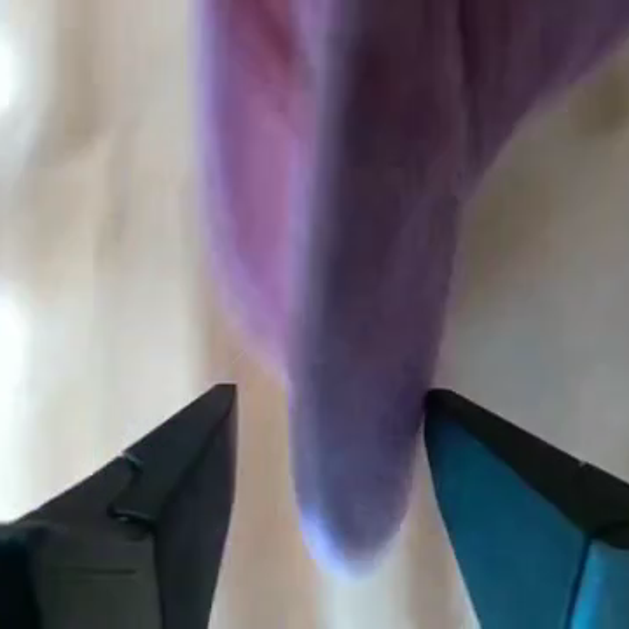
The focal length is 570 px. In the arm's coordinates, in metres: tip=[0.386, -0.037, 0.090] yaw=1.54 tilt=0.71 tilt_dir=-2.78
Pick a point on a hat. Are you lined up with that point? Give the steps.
Hat: at (341, 262)
Going straight down, the gripper lands at: (362, 426)
Error right in the picture ~ 0.000 m
Error up in the picture ~ 0.033 m
Picture right, in the arm's axes = (cos(yaw), sin(yaw)) = (cos(1.54), sin(1.54)) = (0.031, 1.000)
Picture up, in the arm's axes = (-sin(yaw), cos(yaw)) = (-1.000, 0.031)
Move = error right * picture right + error up * picture up = 0.000 * (0.031, 1.000) + 0.033 * (-1.000, 0.031) = (-0.033, 0.001) m
Target = tip + move = (0.386, -0.037) + (-0.033, 0.001) = (0.353, -0.036) m
Length of the move = sqrt((-0.033)**2 + 0.001**2) = 0.033 m
Lined up (within 0.02 m)? 0.033 >= 0.02, so no
